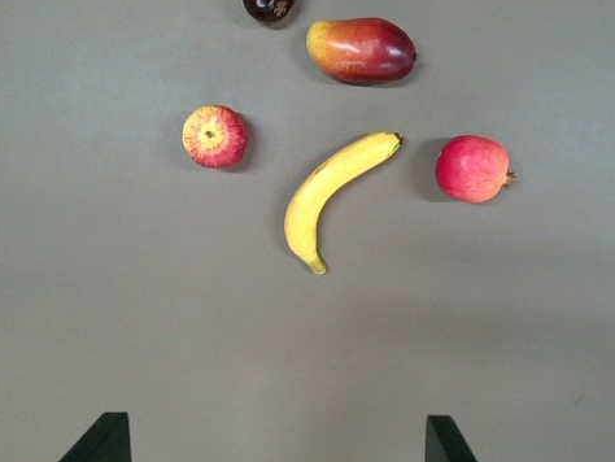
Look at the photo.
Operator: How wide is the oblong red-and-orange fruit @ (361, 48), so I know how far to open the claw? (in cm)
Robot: About 6.7 centimetres
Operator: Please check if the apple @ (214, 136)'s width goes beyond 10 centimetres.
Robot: No
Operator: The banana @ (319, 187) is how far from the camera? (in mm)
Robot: About 584 millimetres
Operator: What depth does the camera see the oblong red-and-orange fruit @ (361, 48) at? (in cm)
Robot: About 53.8 centimetres
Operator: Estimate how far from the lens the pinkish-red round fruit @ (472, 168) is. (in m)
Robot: About 0.540 metres
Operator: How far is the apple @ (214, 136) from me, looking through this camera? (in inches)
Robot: About 21.9 inches
